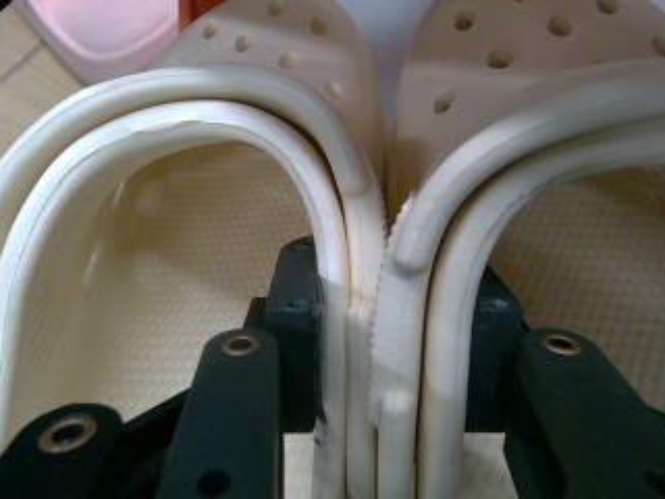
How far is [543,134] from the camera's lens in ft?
0.206

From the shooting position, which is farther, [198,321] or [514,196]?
[198,321]

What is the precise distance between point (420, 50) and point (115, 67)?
216 mm

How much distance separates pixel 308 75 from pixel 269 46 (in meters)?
0.015

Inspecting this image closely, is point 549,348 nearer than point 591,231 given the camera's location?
Yes

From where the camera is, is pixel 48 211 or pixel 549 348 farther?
pixel 48 211

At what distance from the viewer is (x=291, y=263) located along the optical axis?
0.095 m

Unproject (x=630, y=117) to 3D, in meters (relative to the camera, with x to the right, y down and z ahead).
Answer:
(0.041, -0.018, 0.062)

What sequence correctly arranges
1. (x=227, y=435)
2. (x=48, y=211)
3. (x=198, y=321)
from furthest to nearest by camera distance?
(x=198, y=321) → (x=48, y=211) → (x=227, y=435)

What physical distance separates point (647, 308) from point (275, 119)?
4.44 inches

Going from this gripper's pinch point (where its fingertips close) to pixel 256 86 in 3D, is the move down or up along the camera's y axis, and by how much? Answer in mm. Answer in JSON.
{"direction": "up", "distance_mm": 39}

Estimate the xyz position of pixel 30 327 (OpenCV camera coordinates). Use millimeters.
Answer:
(-73, 19, 109)

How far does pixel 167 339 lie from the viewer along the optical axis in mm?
174

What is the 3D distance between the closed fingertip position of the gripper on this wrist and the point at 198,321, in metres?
0.092

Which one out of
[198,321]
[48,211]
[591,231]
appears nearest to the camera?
[48,211]

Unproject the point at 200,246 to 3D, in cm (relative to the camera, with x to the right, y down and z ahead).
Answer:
(-5.2, -0.1, 18.0)

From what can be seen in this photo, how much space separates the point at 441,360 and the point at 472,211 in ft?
0.081

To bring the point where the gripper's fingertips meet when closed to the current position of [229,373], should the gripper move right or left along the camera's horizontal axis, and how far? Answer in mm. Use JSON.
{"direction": "left", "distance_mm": 25}

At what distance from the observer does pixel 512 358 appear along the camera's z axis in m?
0.075

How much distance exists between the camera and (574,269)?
13.7 cm

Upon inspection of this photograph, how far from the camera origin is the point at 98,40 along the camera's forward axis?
10.92 inches

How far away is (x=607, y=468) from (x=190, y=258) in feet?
0.524

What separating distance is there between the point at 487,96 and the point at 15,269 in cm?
11.2

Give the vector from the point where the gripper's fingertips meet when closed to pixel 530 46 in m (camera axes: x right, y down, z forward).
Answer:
(0.040, -0.058, 0.000)

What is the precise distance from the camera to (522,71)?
0.108 m

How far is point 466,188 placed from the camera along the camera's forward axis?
6.6 centimetres

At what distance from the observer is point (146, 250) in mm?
174
